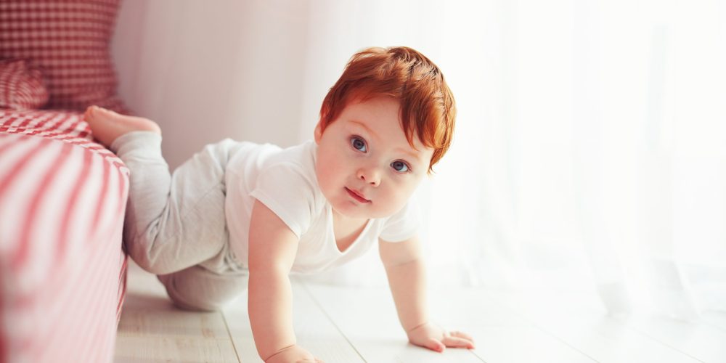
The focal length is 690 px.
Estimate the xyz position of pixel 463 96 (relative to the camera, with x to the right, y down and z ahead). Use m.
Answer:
(0.24, -0.20, 1.61)

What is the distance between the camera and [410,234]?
113 cm

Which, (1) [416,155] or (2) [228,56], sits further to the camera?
(2) [228,56]

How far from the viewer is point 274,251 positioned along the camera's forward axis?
914 millimetres

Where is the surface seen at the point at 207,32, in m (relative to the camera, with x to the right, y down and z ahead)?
(-0.40, -0.38, 1.76)

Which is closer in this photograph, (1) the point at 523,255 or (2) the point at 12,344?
(2) the point at 12,344

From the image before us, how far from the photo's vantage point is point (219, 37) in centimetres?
175

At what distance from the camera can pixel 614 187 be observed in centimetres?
149

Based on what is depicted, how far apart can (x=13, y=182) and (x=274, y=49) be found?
130 cm

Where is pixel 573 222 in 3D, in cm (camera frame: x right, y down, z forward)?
(50, 10, 163)

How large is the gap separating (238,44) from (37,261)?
138 centimetres

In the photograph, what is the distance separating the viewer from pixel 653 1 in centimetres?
147

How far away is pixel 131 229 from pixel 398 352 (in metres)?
0.45

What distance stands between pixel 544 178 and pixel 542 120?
149 mm

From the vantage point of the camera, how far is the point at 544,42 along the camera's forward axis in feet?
5.28

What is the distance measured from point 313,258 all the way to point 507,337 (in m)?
0.39

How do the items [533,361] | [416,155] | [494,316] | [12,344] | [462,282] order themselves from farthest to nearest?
[462,282], [494,316], [533,361], [416,155], [12,344]

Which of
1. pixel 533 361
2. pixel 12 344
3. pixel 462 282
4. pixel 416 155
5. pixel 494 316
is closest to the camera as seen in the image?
pixel 12 344

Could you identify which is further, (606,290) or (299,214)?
(606,290)

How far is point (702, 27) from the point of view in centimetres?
143

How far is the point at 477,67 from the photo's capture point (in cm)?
162

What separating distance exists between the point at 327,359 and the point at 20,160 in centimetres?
61

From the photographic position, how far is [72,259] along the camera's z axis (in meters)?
0.48
